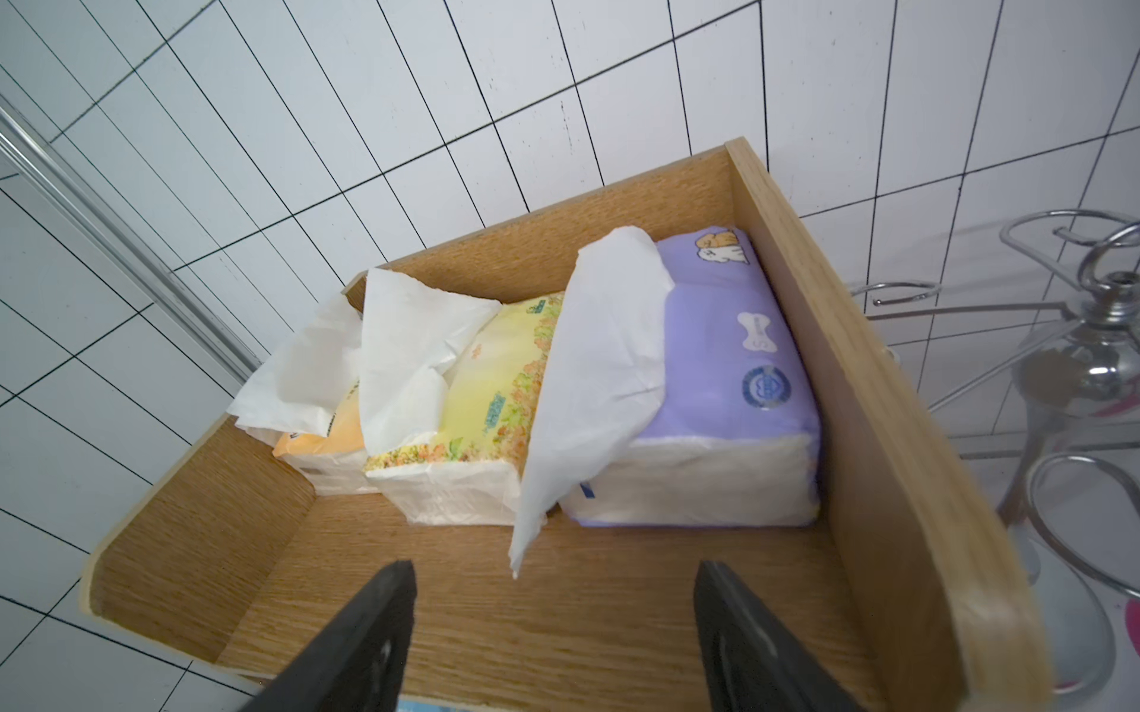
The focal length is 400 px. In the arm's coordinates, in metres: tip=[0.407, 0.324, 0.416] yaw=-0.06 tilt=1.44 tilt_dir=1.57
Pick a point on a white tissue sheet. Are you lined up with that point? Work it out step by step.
White tissue sheet: pixel (603, 381)
Where the gripper would land if lowered straight down: (642, 700)
Gap right in the picture ≈ 0.015 m (measured in the arm's xy plane; from this camera angle, the point appears left of the landing spot)
Gap up in the picture ≈ 0.075 m
Picture right, in the arm's axes = (cos(yaw), sin(yaw)) = (cos(-0.06), sin(-0.06)) = (0.998, -0.060)
Picture up, in the arm's axes = (-sin(yaw), cos(yaw)) = (0.060, 0.998)
Move = gap right · picture right + gap up · picture up = 0.015 · (0.998, -0.060) + 0.075 · (0.060, 0.998) = (0.019, 0.074) m
Target = tip + move = (0.407, 0.324) + (0.019, 0.074) = (0.426, 0.398) m
Distance to move = √(0.019² + 0.074²) = 0.076 m
Lined up (within 0.02 m)? 0.076 ≥ 0.02, so no
